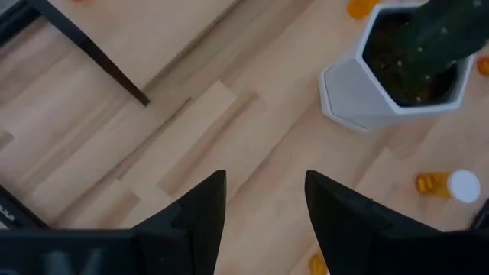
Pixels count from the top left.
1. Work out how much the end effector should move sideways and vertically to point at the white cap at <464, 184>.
29.5 cm to the right, then 12.0 cm down.
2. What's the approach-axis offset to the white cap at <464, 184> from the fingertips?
20.6 cm.
